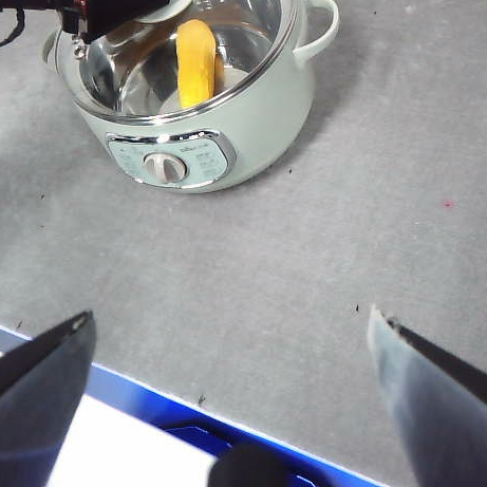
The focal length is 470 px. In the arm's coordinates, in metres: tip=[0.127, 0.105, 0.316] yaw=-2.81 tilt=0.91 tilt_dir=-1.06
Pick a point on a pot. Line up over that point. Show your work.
Pot: at (254, 116)
Spot straight below the gripper: (324, 454)
Gap right in the image ≈ -0.033 m
Gap up in the image ≈ 0.264 m
Image right, in the arm's axes = (cos(yaw), sin(yaw)) = (cos(-2.81), sin(-2.81)) = (-0.946, -0.326)
Image up, in the arm's axes = (-sin(yaw), cos(yaw)) = (0.326, -0.946)
Move = gap right × image right + gap up × image up = -0.033 × (-0.946, -0.326) + 0.264 × (0.326, -0.946) = (0.117, -0.239) m
Target = tip + move = (0.127, 0.105) + (0.117, -0.239) = (0.244, -0.134) m
Length of the move = √(0.117² + (-0.239)²) = 0.266 m
Lined up to begin with (within 0.02 m)? 0.266 ≥ 0.02, so no
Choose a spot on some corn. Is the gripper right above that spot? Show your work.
Corn: at (195, 58)
Spot straight below the gripper: (324, 454)
Gap right in the image ≈ -0.094 m
Gap up in the image ≈ 0.365 m
Image right, in the arm's axes = (cos(yaw), sin(yaw)) = (cos(-2.81), sin(-2.81)) = (-0.946, -0.326)
Image up, in the arm's axes = (-sin(yaw), cos(yaw)) = (0.326, -0.946)
Move = gap right × image right + gap up × image up = -0.094 × (-0.946, -0.326) + 0.365 × (0.326, -0.946) = (0.208, -0.315) m
Target = tip + move = (0.127, 0.105) + (0.208, -0.315) = (0.335, -0.210) m
Length of the move = √(0.208² + (-0.315)²) = 0.377 m
Lined up (within 0.02 m)? 0.377 ≥ 0.02, so no
